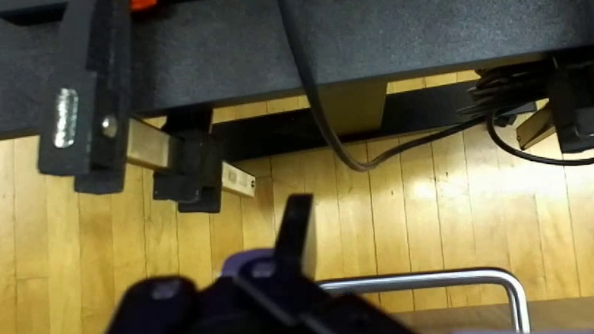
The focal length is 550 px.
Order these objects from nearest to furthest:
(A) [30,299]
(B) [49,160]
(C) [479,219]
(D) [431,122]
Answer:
(B) [49,160]
(D) [431,122]
(C) [479,219]
(A) [30,299]

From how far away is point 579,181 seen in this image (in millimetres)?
941

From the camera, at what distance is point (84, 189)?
0.670 feet

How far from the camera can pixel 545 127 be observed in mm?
331

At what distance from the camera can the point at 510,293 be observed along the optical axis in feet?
0.80

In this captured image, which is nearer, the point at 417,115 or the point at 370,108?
the point at 370,108

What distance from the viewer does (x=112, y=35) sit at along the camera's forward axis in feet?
0.67

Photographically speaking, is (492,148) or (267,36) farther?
(492,148)

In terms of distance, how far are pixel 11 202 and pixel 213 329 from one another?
1.07 meters

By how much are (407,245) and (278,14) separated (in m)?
0.80

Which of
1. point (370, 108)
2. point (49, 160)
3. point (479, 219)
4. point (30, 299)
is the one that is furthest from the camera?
point (30, 299)

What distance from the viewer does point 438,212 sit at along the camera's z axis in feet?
3.18

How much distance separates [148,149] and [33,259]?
36.15 inches

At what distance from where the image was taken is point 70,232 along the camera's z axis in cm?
104.4

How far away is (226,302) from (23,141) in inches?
42.18

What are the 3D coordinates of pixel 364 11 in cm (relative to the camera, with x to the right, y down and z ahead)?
(2.8, -6.3, 22.3)

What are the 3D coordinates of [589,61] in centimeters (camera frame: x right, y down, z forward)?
(13.3, -4.8, 23.8)

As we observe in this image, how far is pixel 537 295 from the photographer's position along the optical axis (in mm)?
936

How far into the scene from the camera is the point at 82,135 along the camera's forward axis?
0.18 m

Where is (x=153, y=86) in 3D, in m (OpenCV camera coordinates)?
(-0.058, -0.033, 0.232)

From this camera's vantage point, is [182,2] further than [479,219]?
No

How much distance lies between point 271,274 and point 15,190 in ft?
3.52

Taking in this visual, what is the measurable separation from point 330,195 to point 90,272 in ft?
1.46
